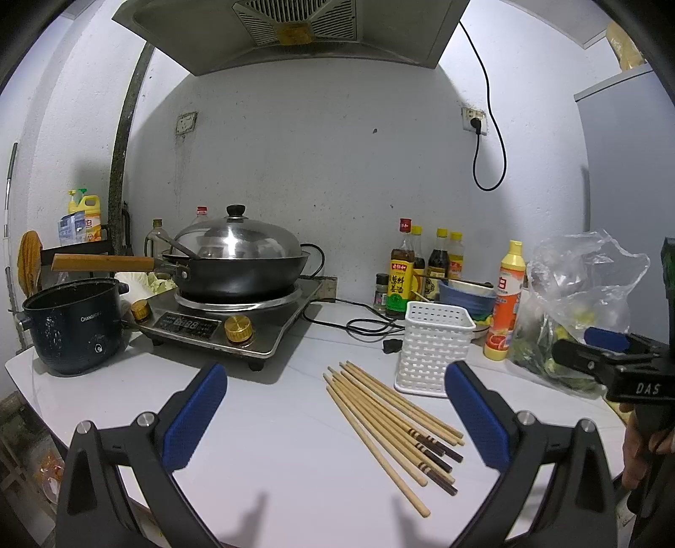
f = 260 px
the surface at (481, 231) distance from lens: 71 cm
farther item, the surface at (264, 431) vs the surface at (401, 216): the surface at (401, 216)
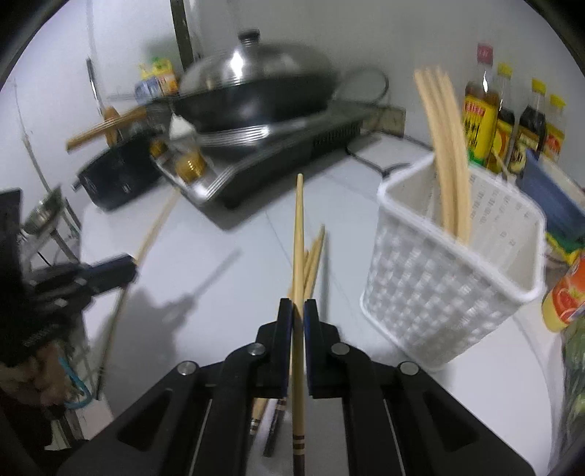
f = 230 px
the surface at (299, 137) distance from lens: 28 cm
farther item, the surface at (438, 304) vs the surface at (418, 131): the surface at (418, 131)
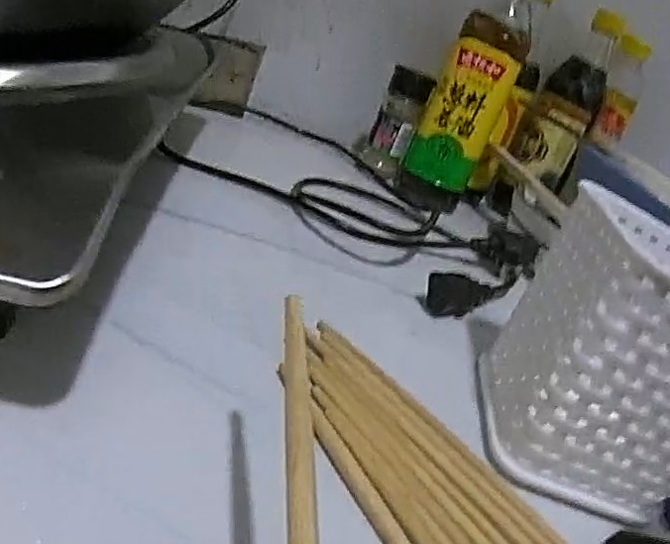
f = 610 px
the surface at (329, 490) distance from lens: 21 cm
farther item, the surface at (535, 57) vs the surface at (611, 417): the surface at (535, 57)
